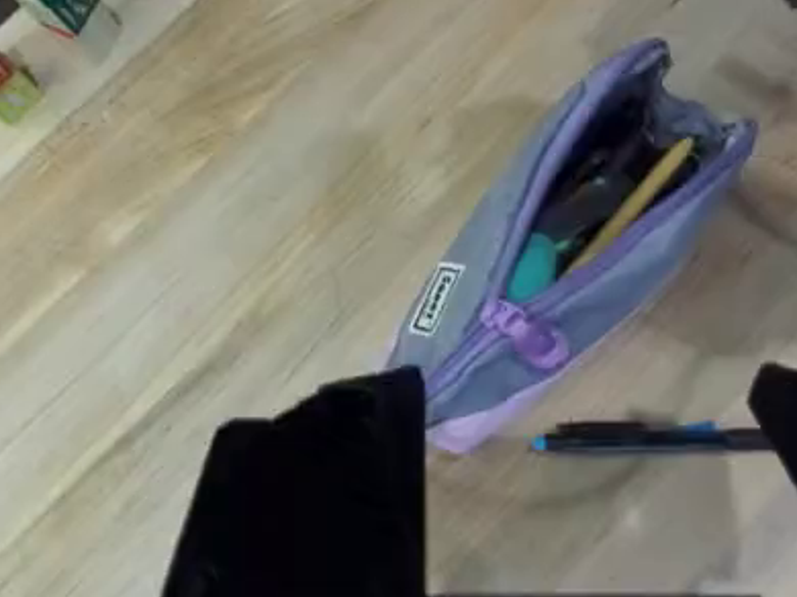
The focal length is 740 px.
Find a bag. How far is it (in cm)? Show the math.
Pixel: (491, 346)
Opposite edges: (487, 196), (637, 310)
Apparent span = sqrt((637 - 487)^2 + (310 - 196)^2) = 188 px
Actual span ≈ 8.9 cm
Distance from the camera = focal length * actual span / apparent span = 740 * 8.9 / 188 = 35.0 cm
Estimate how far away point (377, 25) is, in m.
0.466
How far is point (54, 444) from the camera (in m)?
0.432
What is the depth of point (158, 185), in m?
0.459
